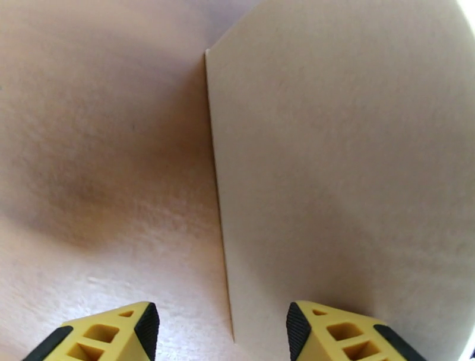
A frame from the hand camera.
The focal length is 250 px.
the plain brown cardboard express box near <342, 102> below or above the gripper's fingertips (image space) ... Above
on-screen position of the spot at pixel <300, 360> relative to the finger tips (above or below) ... Below
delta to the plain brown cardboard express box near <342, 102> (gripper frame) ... Right: 4.0 cm; up: 7.5 cm; forward: 2.6 cm
